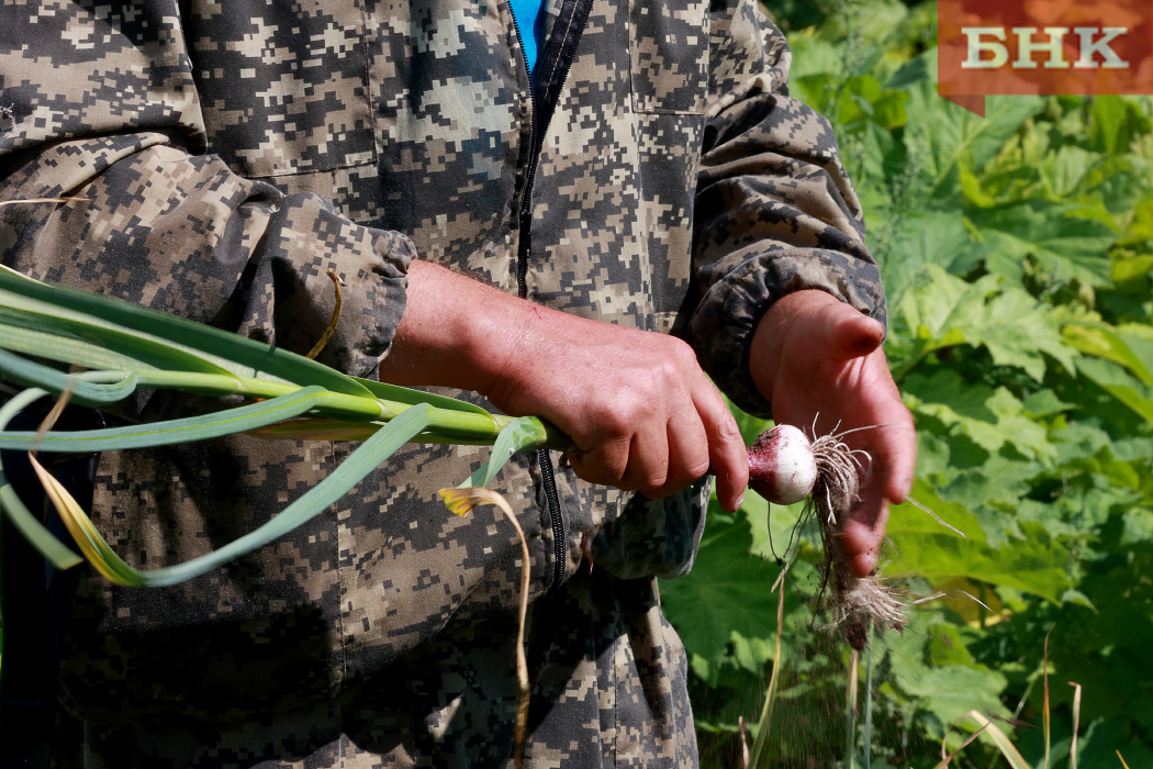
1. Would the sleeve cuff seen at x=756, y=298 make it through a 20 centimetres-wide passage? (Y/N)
Y
